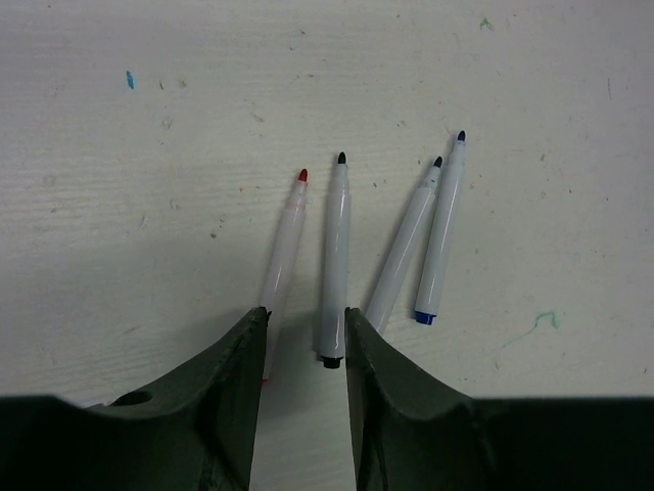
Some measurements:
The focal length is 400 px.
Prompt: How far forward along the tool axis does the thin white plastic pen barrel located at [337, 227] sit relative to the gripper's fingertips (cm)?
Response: Close to 3.7 cm.

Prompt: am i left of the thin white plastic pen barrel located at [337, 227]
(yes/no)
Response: yes

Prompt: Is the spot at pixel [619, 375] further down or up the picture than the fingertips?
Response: The spot at pixel [619, 375] is further down in the picture.

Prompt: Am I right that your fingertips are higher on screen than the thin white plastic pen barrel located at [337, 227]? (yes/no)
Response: No.

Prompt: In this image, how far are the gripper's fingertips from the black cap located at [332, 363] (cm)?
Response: Approximately 3.0 cm.

